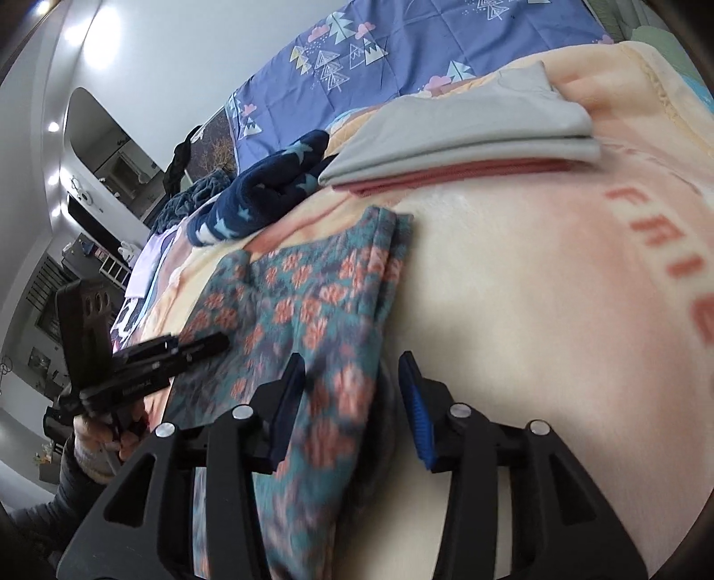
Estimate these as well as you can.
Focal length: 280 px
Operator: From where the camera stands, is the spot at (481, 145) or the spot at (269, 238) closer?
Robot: The spot at (481, 145)
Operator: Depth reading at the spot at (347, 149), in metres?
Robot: ~0.250 meters
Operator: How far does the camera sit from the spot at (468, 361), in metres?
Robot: ~0.104 meters
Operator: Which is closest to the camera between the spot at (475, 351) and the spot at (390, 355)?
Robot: The spot at (475, 351)
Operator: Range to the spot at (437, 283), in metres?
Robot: ~0.139 meters
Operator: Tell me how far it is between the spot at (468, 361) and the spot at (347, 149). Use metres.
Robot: ~0.230 meters
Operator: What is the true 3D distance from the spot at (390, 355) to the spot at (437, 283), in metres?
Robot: ~0.045 meters
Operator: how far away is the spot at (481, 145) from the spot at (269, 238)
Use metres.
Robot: ~0.252 meters
